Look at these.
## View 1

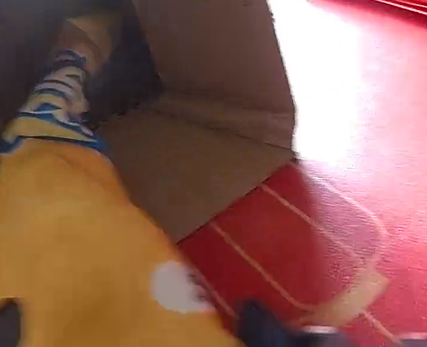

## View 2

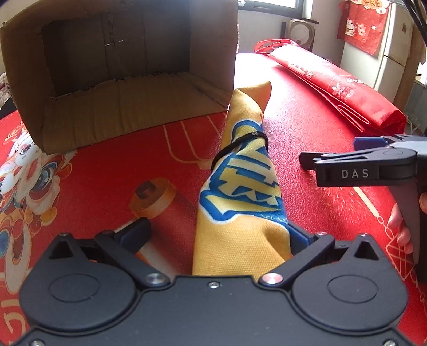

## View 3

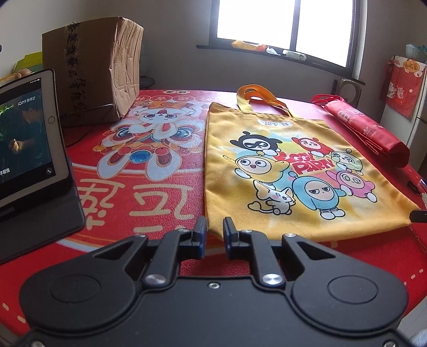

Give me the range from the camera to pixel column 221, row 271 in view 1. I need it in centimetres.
22.1
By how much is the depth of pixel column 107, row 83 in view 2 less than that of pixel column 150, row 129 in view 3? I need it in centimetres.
10.7
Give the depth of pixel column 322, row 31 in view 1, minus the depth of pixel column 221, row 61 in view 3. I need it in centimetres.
-91.6
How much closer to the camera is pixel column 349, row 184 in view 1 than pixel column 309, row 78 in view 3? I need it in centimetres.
117.7
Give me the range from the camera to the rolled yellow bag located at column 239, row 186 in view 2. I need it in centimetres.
12.8
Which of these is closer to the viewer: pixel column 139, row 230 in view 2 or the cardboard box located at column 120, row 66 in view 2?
pixel column 139, row 230 in view 2
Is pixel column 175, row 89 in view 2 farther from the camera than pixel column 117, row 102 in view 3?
No.
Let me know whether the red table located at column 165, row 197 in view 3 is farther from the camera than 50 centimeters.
No.
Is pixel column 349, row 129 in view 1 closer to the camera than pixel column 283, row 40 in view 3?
Yes.
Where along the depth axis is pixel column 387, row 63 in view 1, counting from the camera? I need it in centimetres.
33.1
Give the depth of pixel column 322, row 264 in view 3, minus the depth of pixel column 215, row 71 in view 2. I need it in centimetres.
-21.0
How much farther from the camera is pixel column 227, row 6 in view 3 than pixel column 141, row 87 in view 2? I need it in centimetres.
86.3
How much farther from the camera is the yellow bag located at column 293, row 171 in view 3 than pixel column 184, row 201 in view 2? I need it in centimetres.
12.1
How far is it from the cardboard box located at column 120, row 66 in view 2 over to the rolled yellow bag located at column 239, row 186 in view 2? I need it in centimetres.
31.9
